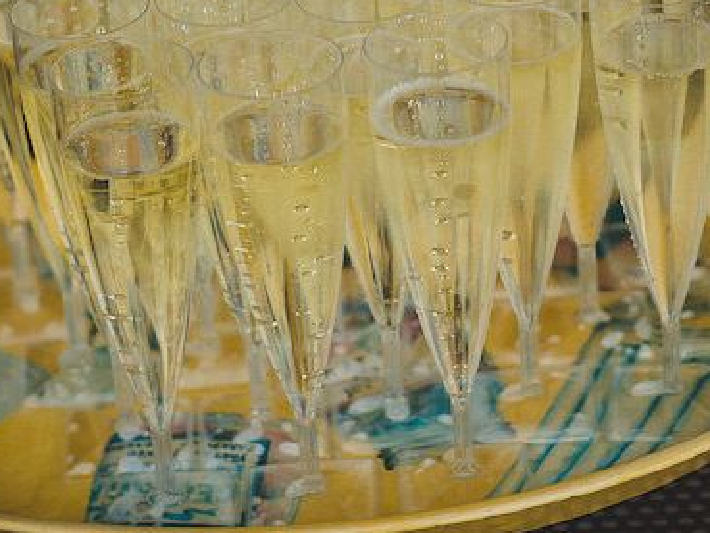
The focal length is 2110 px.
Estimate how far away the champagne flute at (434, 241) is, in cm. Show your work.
Edges: (463, 13), (463, 471)
Real span ≈ 22.1 cm
Span in the image = 471 − 13 = 458 px
Distance = focal length × real span ÷ span in the image = 2110 × 22.1 ÷ 458 = 101.8 cm
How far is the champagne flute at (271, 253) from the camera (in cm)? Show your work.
Edges: (277, 25), (303, 488)
Real span ≈ 22.3 cm
Span in the image = √((303 − 277)² + (488 − 25)²) = 464 px
Distance = focal length × real span ÷ span in the image = 2110 × 22.3 ÷ 464 = 101.4 cm
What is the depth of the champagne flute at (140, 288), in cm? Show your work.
Edges: (64, 52), (173, 489)
Real span ≈ 22.2 cm
Span in the image = √((173 − 64)² + (489 − 52)²) = 450 px
Distance = focal length × real span ÷ span in the image = 2110 × 22.2 ÷ 450 = 104.1 cm
